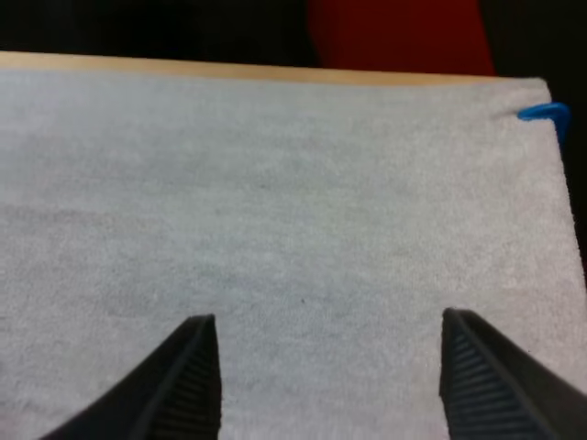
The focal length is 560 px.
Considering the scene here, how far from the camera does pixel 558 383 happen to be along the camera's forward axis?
8.8 cm

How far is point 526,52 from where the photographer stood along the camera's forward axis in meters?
0.854

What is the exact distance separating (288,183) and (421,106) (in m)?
0.190

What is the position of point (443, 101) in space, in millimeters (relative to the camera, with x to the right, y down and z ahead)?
(162, -145, 636)

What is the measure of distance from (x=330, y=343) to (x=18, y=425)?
0.233 metres

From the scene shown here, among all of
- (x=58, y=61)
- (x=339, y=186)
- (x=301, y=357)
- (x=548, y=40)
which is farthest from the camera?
(x=548, y=40)

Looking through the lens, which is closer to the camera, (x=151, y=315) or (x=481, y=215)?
(x=151, y=315)

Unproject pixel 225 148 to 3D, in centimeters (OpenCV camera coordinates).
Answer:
(-8.1, -8.7, 60.1)

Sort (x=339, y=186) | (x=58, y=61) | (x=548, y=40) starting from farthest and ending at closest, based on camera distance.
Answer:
1. (x=548, y=40)
2. (x=58, y=61)
3. (x=339, y=186)

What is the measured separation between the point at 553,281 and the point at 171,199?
0.354 metres

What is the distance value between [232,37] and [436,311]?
502mm

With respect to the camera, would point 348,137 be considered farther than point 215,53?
No

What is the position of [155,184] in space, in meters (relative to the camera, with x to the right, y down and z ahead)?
(-0.147, -0.045, 0.567)

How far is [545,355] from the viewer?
41.2 centimetres

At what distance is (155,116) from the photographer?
645 millimetres

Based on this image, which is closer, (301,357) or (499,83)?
(301,357)

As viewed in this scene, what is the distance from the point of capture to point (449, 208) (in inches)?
20.54

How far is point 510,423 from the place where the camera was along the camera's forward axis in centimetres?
8.8

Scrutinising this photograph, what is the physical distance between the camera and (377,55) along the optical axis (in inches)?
35.96

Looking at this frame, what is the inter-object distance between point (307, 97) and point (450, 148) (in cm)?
18.0

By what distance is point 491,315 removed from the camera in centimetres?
44.1

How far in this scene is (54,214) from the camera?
546mm
